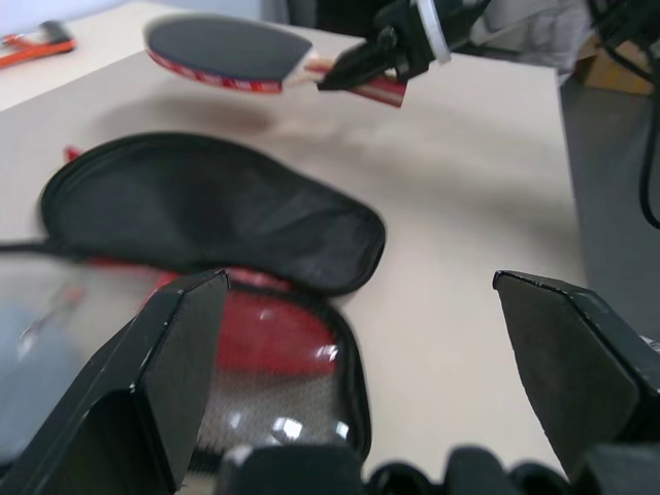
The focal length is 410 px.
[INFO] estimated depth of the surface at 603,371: 6 centimetres
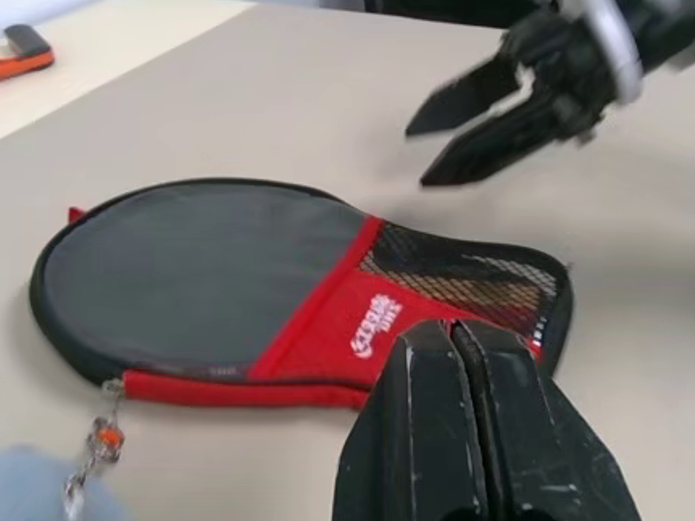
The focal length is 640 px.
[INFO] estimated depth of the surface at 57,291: 35 centimetres
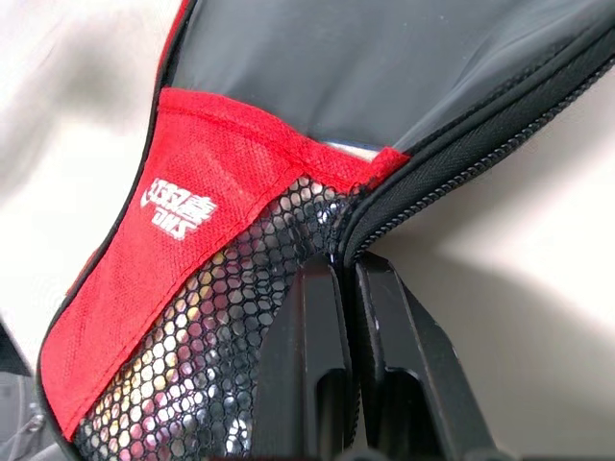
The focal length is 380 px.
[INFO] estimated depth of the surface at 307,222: 10 centimetres
